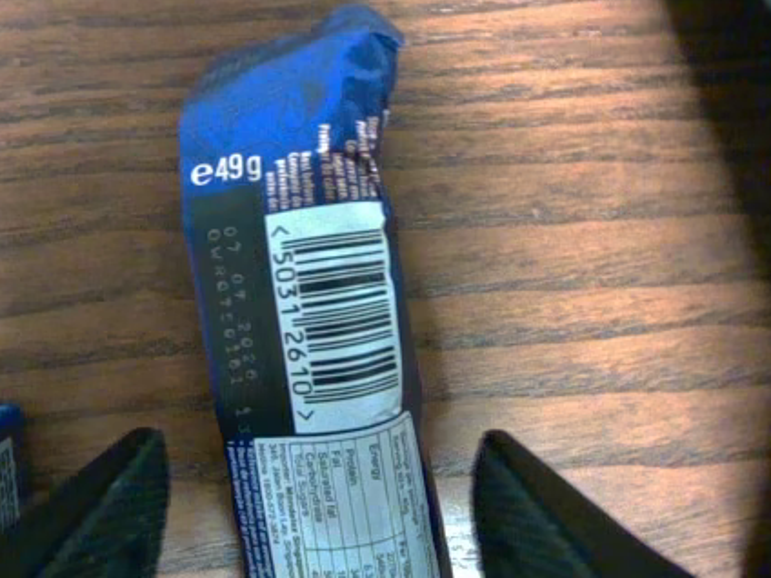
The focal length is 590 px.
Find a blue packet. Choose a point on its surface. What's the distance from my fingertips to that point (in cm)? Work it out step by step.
Where the fingertips would meet: at (310, 461), depth ~ 9.5 cm
Blue packet: at (288, 226), depth ~ 8.0 cm
Ahead = object depth - fingertip depth = 8.0 - 9.5 = -1.5 cm
Right of the fingertips ~ -0.3 cm
Down from the fingertips ~ -3.7 cm
Total distance = sqrt(ahead**2 + right**2 + down**2) = sqrt((-1.5)**2 + (-0.3)**2 + (-3.7)**2) = 4.0 cm
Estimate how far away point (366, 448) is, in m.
0.080
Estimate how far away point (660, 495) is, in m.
0.114
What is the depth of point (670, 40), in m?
0.114
